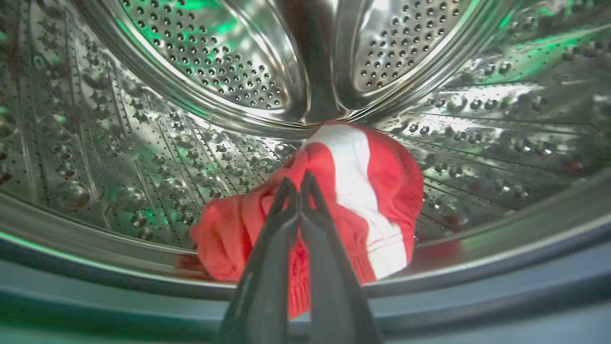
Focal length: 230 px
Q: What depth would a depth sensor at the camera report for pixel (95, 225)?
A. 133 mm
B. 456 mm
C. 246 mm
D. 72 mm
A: A. 133 mm
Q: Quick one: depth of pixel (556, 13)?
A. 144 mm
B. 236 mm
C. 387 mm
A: B. 236 mm
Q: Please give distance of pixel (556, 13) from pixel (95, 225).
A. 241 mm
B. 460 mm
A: B. 460 mm
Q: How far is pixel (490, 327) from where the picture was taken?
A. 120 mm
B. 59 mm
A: A. 120 mm
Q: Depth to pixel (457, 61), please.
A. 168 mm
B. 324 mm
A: B. 324 mm
